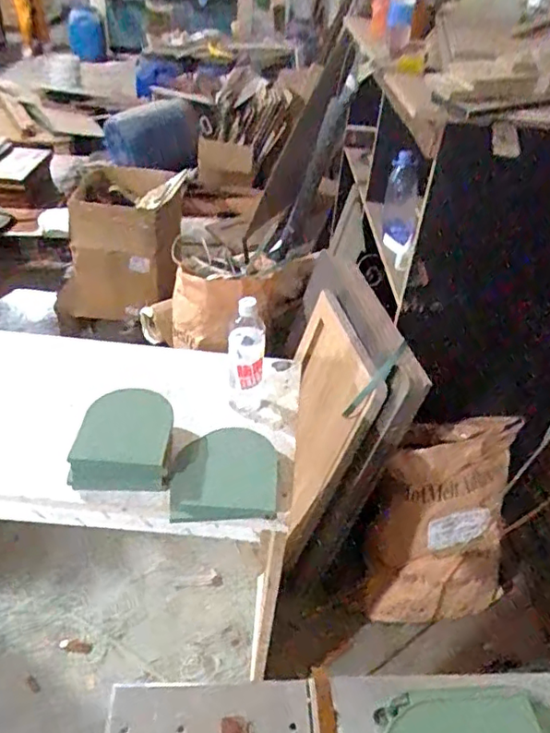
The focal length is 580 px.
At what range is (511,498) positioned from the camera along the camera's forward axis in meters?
1.435

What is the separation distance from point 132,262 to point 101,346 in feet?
3.601

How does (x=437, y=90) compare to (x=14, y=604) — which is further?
(x=14, y=604)

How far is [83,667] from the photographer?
58.40 inches

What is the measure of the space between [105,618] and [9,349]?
798 mm

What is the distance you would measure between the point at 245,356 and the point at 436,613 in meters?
1.015

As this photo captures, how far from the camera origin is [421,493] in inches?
57.38

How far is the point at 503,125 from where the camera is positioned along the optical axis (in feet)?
3.358

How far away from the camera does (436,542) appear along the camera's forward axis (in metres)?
1.483

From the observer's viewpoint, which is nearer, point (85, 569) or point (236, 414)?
point (236, 414)

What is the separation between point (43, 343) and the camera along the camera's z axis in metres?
1.231

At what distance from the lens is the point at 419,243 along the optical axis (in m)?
1.253

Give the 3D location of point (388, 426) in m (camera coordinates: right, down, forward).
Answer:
(0.252, 0.134, 1.283)

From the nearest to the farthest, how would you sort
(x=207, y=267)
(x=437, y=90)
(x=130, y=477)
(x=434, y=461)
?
(x=130, y=477) → (x=437, y=90) → (x=434, y=461) → (x=207, y=267)

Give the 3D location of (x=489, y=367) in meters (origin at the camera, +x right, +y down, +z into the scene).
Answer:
(0.529, 0.003, 1.429)

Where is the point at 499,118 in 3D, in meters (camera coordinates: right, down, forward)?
(0.391, -0.431, 1.008)

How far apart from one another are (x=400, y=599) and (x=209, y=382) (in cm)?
85.7

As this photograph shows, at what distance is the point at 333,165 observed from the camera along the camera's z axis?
2.172 meters

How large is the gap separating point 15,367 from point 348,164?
1475 millimetres

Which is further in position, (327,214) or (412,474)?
(327,214)

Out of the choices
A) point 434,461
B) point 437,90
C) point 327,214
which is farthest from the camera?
point 327,214

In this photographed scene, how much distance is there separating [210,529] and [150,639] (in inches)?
20.75

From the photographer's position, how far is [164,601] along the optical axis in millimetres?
1613
